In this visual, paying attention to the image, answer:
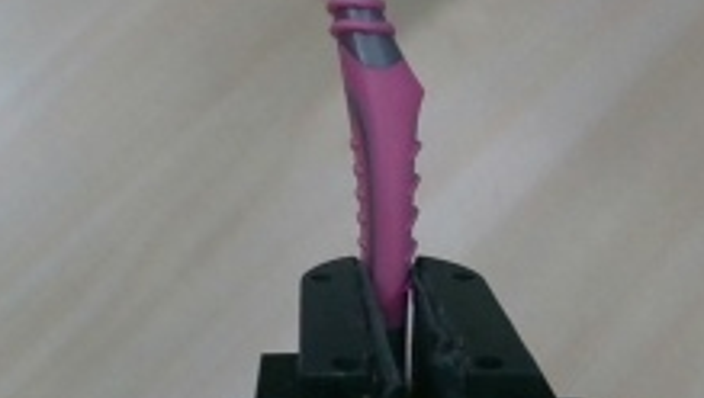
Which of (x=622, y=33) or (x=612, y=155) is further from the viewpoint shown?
(x=622, y=33)

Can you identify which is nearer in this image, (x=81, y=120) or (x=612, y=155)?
(x=612, y=155)

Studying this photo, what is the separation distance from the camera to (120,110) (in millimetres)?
249

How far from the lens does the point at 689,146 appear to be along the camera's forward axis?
0.737 ft

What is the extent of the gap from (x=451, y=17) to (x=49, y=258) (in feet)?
0.530

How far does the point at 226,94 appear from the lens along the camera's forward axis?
0.249m

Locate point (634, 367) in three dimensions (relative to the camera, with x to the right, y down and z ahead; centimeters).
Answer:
(7.8, 4.7, 19.0)

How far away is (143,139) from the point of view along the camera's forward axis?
242 millimetres

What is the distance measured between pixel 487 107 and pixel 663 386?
0.104 m

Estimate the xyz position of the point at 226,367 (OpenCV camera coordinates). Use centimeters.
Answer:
(-3.6, 4.9, 19.8)

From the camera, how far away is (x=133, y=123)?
245mm

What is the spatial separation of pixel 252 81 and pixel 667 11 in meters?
0.147

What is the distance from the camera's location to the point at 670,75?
23.9 centimetres

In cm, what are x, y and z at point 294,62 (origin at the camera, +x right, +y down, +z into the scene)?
(-2.1, -4.8, 25.4)

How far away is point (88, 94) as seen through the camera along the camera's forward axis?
0.831ft

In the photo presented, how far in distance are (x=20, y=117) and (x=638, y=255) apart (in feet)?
0.699

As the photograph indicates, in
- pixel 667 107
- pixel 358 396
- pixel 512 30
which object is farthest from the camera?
pixel 512 30

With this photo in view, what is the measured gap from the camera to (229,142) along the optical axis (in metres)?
0.238

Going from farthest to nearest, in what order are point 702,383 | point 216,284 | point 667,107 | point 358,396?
1. point 667,107
2. point 216,284
3. point 702,383
4. point 358,396

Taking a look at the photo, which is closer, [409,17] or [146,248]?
[146,248]

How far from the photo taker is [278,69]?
9.96 inches

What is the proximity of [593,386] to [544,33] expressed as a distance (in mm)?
126
